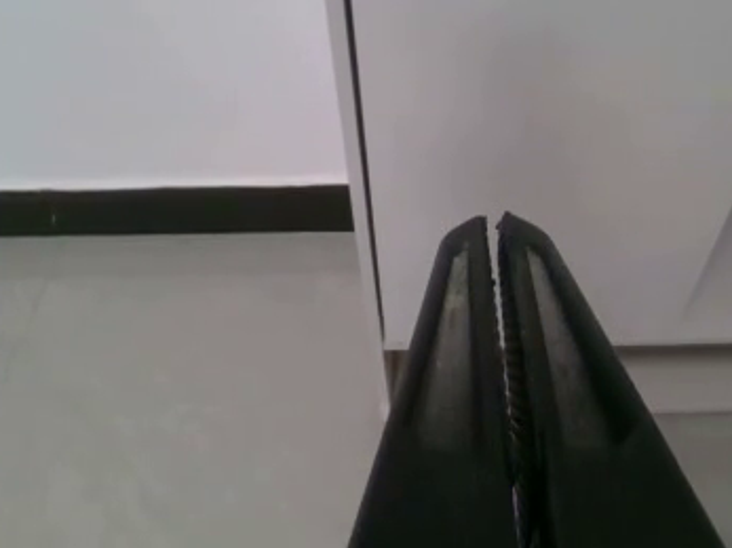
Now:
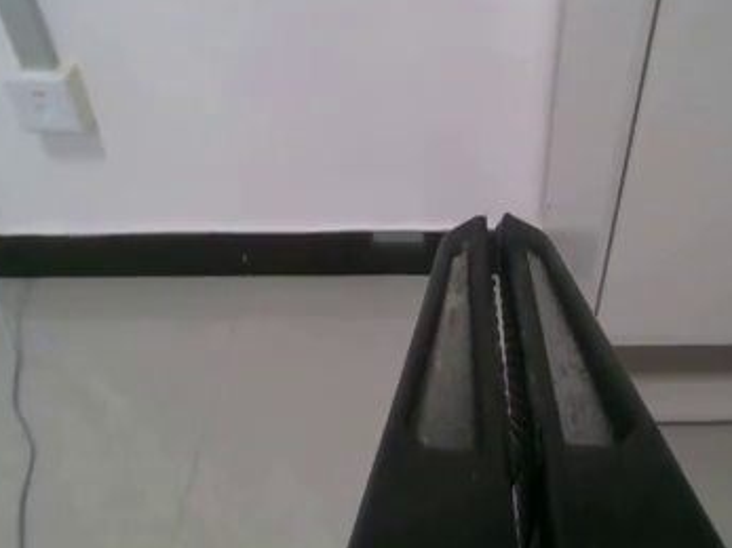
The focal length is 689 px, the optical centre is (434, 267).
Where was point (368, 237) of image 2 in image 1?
[176, 196]
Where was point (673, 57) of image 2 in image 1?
[367, 23]
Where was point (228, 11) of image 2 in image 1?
out of view
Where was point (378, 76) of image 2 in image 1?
[141, 13]
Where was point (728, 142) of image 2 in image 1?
[478, 127]
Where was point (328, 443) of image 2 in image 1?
[109, 441]
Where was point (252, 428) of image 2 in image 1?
[28, 423]
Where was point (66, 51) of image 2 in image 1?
out of view
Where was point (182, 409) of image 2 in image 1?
out of view
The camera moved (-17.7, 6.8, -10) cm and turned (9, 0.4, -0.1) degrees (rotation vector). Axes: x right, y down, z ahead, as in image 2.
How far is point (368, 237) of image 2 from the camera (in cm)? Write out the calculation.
In image 1: (176, 196)
Lens distortion: small
Corrected for the turn = (176, 196) rotated by (-9, -0.4, 0.1) degrees = (172, 304)
Parallax in x = 172 - 368 = -196 px
Pixels from centre = 172 - 434 = -262 px
Depth = (focal length * move right - pixels from centre * move ahead) / parallax = (689 * (-17.7) - (-262) * (-10)) / (-196) = (-12195.3 - 2620) / (-196) = -14815.3 / (-196) = 75.6 cm
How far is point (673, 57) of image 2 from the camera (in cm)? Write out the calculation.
In image 1: (367, 23)
Lens distortion: small
Corrected for the turn = (367, 23) rotated by (-9, -0.4, 0.1) degrees = (365, 139)
Parallax in x = 365 - 673 = -308 px
Pixels from centre = 365 - 434 = -69 px
Depth = (focal length * move right - pixels from centre * move ahead) / parallax = (689 * (-17.7) - (-69) * (-10)) / (-308) = (-12195.3 - 690) / (-308) = -12885.3 / (-308) = 41.8 cm
